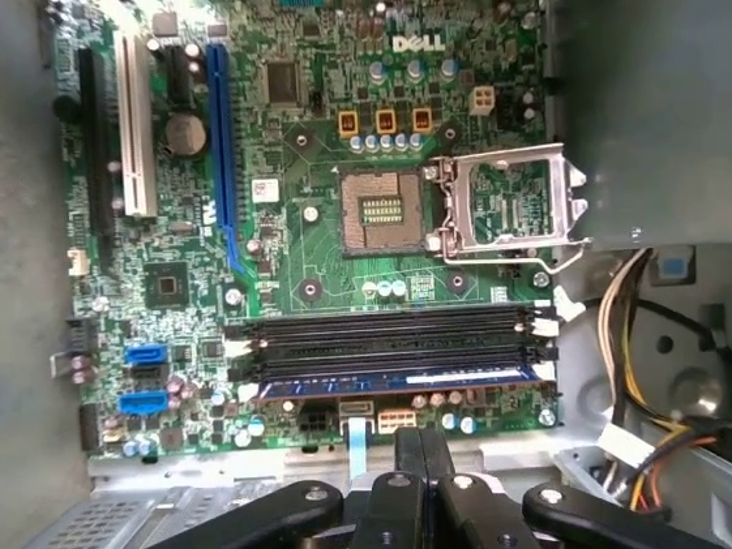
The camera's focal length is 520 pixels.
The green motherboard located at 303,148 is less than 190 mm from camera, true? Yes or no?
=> no
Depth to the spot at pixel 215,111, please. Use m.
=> 0.252 m
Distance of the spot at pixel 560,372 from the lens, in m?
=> 0.275 m
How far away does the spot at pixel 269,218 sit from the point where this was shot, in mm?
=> 263 mm
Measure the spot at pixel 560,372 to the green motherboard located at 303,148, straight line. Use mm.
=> 180 mm
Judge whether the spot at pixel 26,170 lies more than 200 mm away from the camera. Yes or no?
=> yes
